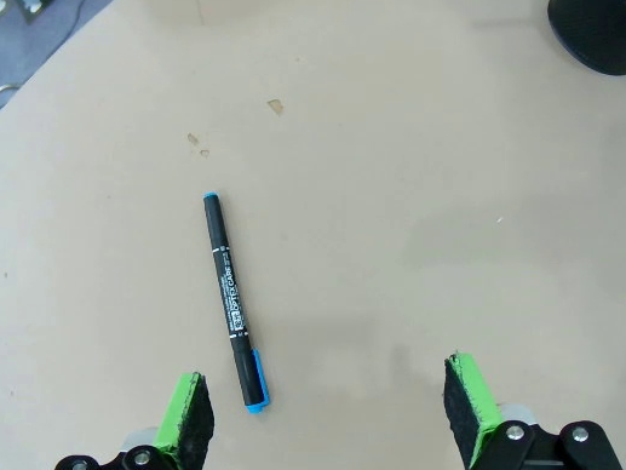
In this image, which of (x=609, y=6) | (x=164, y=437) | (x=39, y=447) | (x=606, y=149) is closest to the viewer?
(x=164, y=437)

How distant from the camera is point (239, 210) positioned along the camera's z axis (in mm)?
263

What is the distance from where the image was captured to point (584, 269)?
226mm

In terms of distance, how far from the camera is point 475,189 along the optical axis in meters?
0.24

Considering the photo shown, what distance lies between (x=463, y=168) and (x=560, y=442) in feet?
0.60

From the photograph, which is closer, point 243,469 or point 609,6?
point 609,6

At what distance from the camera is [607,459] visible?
0.07m

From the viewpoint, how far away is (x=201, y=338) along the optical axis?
0.839ft

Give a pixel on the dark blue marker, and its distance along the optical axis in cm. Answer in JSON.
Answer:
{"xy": [231, 304], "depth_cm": 24.6}

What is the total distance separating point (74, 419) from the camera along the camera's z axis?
0.860ft

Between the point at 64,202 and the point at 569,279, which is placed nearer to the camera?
the point at 569,279

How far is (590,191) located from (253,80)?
22.5 centimetres

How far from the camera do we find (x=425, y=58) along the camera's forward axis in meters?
0.26

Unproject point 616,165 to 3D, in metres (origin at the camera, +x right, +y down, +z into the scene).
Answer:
(0.193, -0.046, 0.230)

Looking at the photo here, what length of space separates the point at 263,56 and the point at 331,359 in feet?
0.65

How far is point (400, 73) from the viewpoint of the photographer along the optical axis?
0.854 ft

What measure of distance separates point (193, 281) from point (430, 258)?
0.14 metres

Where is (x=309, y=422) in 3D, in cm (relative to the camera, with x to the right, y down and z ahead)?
(-0.2, 10.8, 23.9)
